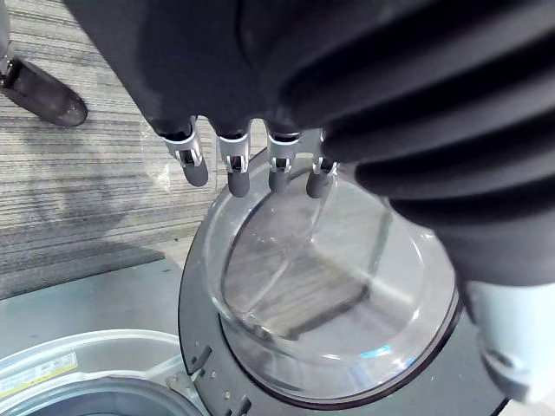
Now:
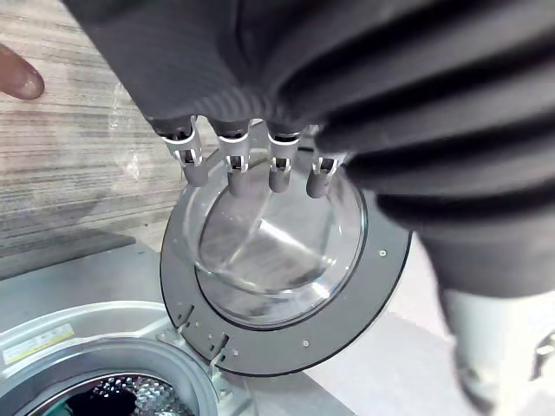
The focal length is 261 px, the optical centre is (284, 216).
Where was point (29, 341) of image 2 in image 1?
[27, 372]
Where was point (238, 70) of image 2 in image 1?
on the gripper
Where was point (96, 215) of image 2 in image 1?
[123, 228]
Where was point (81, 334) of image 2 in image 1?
[85, 369]
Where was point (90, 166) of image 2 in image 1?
[119, 177]
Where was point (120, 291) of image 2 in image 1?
[134, 316]
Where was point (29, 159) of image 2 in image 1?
[56, 168]
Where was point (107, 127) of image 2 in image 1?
[139, 136]
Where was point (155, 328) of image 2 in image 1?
[167, 368]
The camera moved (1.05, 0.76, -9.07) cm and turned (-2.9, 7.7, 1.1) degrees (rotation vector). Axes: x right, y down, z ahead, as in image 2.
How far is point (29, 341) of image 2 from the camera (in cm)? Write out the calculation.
In image 1: (27, 372)
Lens distortion: small
Corrected for the turn = (27, 372) rotated by (2.9, -7.7, -1.1) degrees = (-39, 383)
Disparity in x = -39 − 29 = -68 px
Pixels from centre = -39 − 284 = -323 px
Depth = (focal length × move right − pixels from centre × move ahead) / disparity = (261 × 1.05 − (-323) × (-9.07)) / (-68) = (274.05 − 2929.61) / (-68) = -2655.56 / (-68) = 39.1 cm
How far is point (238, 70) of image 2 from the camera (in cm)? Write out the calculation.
In image 1: it moves with the camera, so can't triangulate
Depth by eye ≈ 7.2 cm
